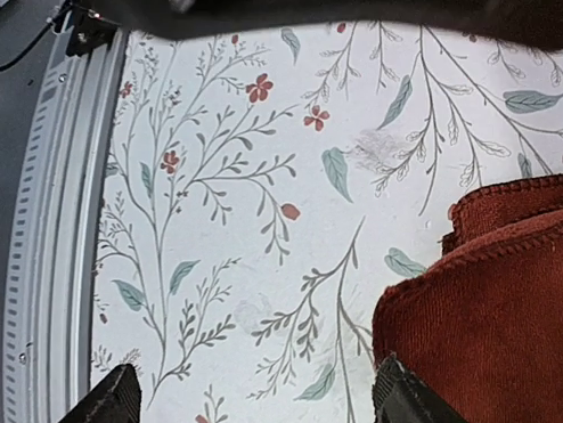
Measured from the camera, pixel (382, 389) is ninety-four millimetres away.
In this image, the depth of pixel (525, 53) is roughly one hundred sixty-eight millimetres.
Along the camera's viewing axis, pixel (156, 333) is two hundred twenty-seven millimetres out.
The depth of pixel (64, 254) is two hundred eighty-one millimetres.
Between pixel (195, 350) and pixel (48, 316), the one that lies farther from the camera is pixel (48, 316).
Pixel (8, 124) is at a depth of three hundred eighty-one millimetres.
